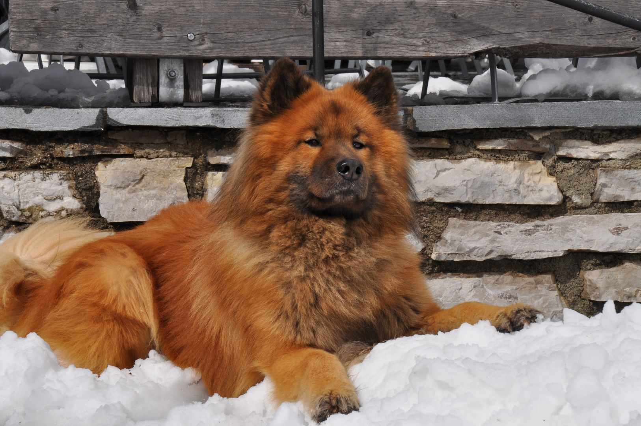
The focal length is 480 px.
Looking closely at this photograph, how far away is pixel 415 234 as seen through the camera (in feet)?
7.63

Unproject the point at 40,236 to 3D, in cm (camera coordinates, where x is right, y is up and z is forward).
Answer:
(-141, -12, 240)

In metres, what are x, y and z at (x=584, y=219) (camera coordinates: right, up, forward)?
(1.59, -0.04, 2.86)

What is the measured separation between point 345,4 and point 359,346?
1.97 meters

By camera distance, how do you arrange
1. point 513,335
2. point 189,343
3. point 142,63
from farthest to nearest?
point 142,63 → point 189,343 → point 513,335

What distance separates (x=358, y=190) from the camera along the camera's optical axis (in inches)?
75.1

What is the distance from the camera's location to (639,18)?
2660 millimetres

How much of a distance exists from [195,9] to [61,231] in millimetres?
1426

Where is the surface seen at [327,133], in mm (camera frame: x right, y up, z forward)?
(28, 337, 2025)

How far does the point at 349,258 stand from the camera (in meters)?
1.97

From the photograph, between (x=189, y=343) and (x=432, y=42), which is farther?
(x=432, y=42)

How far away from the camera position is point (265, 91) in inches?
82.1

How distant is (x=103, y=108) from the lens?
2.74 m

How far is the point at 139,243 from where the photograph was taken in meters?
2.34

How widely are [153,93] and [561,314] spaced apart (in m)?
2.78

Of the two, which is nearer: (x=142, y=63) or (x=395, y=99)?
(x=395, y=99)

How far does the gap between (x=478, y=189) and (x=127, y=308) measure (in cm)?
203

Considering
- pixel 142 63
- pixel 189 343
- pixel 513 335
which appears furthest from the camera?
pixel 142 63

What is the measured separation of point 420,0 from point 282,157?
4.94 feet

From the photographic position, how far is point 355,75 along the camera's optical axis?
4.45 meters

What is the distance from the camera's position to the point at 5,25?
374 cm

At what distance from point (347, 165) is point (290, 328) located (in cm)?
67
